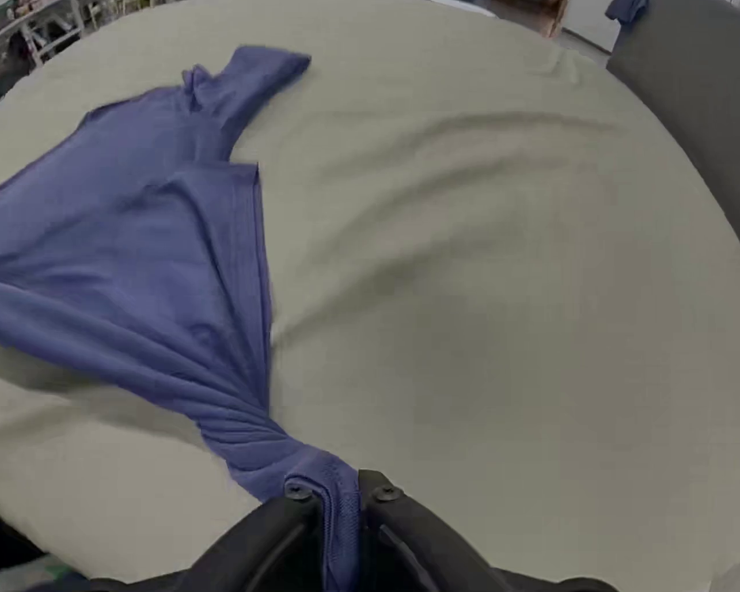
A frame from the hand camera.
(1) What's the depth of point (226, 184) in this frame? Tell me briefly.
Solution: Roughly 18.6 centimetres.
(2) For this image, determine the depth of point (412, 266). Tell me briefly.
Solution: Maybe 21.4 centimetres.
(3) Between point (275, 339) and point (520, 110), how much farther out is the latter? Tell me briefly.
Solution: By about 18.6 centimetres.
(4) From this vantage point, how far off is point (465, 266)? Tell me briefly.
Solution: Approximately 21.9 centimetres.
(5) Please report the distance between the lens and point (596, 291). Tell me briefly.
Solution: About 22.8 centimetres.
